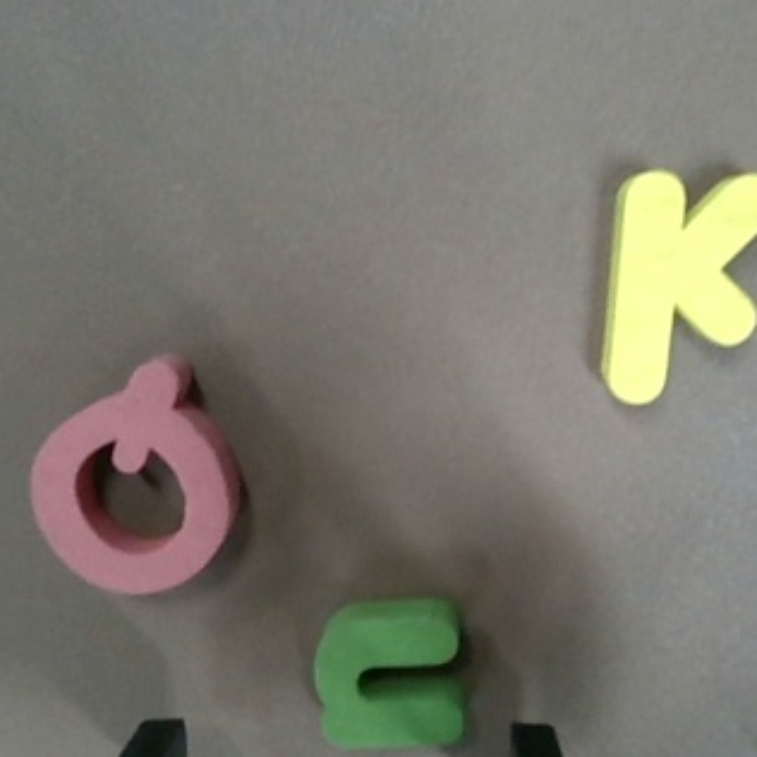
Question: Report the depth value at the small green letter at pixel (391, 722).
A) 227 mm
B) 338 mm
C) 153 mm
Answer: C

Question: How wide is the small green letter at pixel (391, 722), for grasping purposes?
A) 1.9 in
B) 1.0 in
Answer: B

